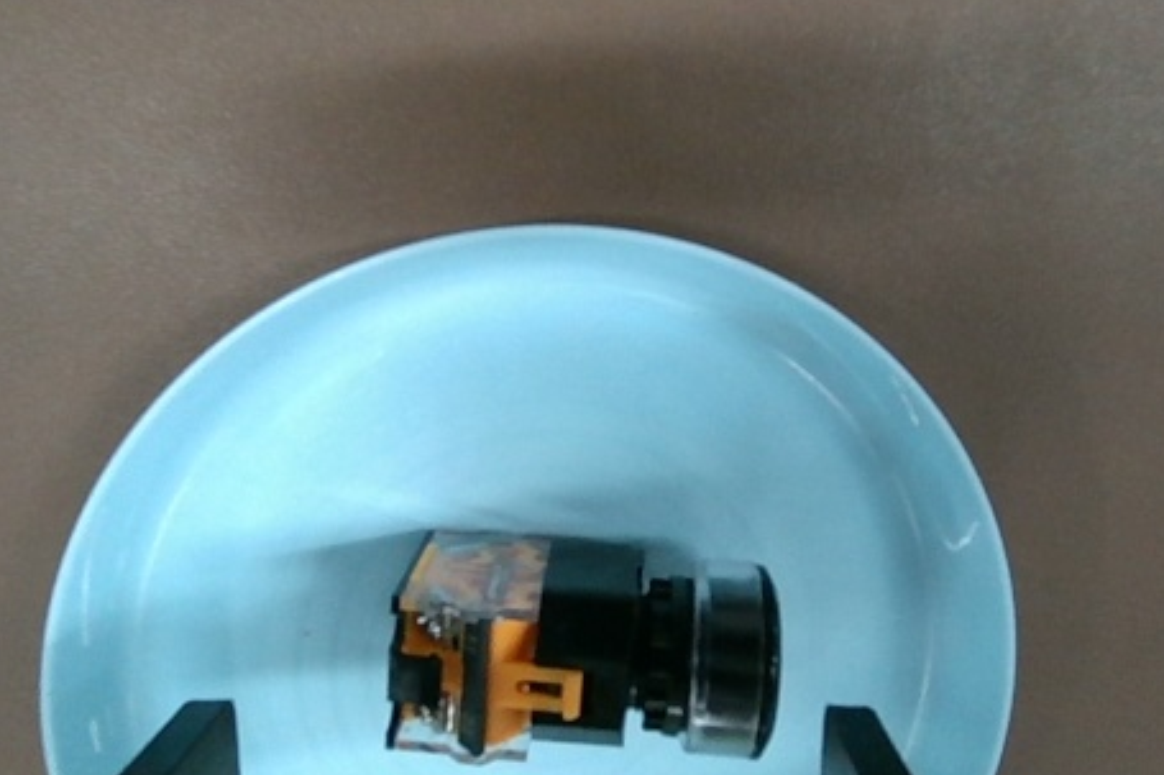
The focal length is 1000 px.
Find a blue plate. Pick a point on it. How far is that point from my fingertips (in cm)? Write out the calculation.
Where the fingertips would meet: pixel (529, 759), depth ≈ 16.4 cm
Blue plate: pixel (610, 384), depth ≈ 18.8 cm
Forward = object depth − fingertip depth = 18.8 − 16.4 = 2.4 cm
Right of the fingertips ≈ 1.4 cm
Down from the fingertips ≈ -6.2 cm
Distance = √(forward² + right² + down²) = √(2.4² + 1.4² + (-6.2)²) = 6.8 cm
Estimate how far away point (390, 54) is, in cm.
17.8
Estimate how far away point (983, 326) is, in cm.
20.2
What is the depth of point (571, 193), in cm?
18.7
